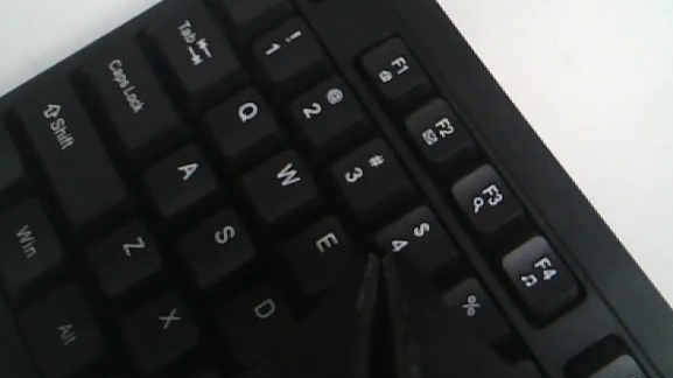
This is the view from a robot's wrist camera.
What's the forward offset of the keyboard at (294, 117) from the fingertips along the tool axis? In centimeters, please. 3.3
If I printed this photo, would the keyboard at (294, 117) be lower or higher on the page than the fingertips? higher
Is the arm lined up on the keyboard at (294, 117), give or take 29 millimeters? no
